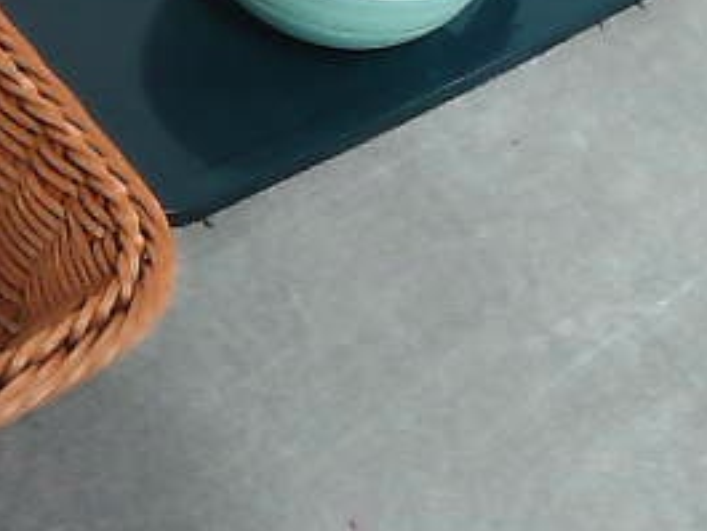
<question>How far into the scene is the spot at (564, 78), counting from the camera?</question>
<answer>About 47.1cm</answer>
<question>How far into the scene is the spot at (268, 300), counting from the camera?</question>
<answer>About 39.4cm</answer>
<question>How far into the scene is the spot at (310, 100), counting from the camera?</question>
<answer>About 43.5cm</answer>
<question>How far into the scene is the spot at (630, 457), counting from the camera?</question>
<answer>About 39.0cm</answer>
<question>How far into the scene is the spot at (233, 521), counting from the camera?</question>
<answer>About 35.5cm</answer>
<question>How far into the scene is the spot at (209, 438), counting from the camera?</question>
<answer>About 36.6cm</answer>
